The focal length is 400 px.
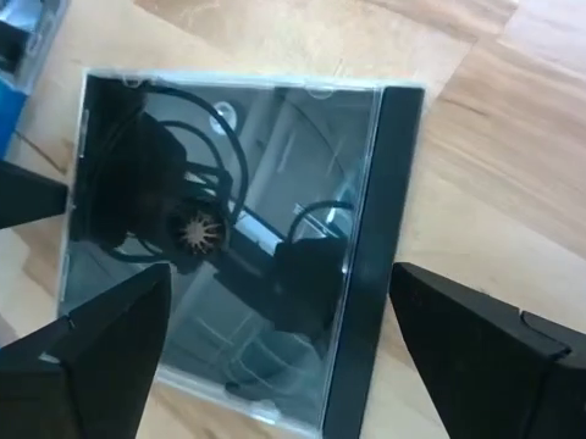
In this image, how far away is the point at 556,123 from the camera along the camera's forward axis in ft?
0.42

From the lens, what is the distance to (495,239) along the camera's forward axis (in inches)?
5.19

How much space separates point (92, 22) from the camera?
179 millimetres

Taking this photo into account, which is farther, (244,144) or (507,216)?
(244,144)

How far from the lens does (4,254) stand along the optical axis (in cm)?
19.7

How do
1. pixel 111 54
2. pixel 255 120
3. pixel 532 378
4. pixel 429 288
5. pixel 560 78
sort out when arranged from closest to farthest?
pixel 532 378
pixel 429 288
pixel 560 78
pixel 255 120
pixel 111 54

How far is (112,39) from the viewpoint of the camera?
175mm

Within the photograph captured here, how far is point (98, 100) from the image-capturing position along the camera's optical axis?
0.574 ft

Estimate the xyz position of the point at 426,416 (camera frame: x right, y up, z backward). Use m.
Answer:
(0.044, -0.066, -0.138)

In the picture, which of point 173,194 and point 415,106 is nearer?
point 415,106

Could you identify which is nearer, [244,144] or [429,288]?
[429,288]

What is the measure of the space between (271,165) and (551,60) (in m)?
0.09

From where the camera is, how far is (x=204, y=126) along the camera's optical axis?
0.16 metres

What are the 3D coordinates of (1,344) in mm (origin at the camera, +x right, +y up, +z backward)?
(-157, -68, -198)

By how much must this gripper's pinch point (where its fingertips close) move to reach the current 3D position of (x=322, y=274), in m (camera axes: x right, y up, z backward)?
(0.011, -0.002, -0.034)

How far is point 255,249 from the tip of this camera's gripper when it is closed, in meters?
0.05

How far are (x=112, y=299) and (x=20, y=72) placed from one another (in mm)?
174

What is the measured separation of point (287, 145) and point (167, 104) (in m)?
0.06

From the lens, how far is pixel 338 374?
0.14 meters

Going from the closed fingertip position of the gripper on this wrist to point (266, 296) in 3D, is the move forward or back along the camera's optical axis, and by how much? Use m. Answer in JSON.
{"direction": "forward", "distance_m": 0.042}

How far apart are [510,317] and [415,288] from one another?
0.02 m

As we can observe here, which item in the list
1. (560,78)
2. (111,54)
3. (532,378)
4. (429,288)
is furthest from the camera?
(111,54)

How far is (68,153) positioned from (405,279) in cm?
16.7

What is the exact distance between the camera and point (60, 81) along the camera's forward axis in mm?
185

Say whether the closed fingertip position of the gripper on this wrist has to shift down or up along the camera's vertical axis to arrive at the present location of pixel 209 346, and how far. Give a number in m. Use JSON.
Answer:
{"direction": "down", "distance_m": 0.034}

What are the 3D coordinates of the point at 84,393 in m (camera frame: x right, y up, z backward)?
(-0.032, -0.027, -0.058)

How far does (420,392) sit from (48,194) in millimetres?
170
